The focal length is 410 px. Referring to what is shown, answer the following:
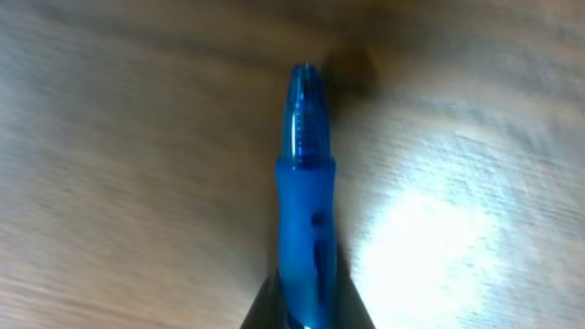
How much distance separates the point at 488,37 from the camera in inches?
2.67

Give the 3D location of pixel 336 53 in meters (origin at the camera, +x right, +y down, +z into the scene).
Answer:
(0.008, -0.020, 0.072)

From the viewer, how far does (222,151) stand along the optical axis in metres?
0.083

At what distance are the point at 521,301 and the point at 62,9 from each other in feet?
0.374

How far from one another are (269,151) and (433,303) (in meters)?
0.055

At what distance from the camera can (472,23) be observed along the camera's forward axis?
0.067 meters

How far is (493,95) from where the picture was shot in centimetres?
7.3

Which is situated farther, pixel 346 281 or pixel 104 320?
pixel 104 320

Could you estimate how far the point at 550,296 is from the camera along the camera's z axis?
9.5 cm

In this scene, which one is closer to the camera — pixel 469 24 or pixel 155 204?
pixel 469 24

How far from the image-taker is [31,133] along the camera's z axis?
84 mm

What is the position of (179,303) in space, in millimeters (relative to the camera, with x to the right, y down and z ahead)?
(-28, 34, 104)

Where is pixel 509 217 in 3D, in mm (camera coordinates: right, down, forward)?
(46, 11, 85)

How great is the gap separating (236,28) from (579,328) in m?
0.106

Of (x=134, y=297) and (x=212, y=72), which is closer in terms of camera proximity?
(x=212, y=72)

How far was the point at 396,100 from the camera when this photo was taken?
75 mm

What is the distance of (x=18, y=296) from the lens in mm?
107

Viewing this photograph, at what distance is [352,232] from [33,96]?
69 millimetres

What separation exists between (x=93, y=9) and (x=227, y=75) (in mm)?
25

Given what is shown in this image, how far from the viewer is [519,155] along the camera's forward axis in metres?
0.078
